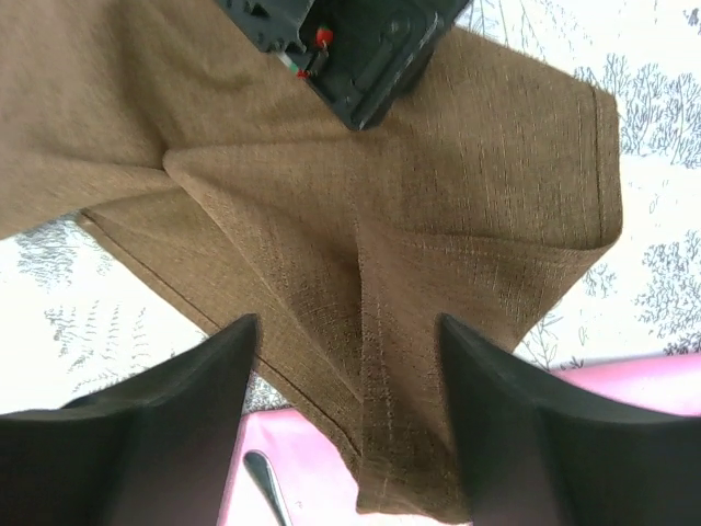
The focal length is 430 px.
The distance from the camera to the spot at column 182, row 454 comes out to 82 millimeters.
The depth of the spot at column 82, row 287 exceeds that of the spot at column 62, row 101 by 52 millimeters.
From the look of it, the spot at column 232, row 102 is 259 millimeters from the camera.
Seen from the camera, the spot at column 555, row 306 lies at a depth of 221 millimeters.
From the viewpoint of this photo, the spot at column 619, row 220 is 211 millimeters away.
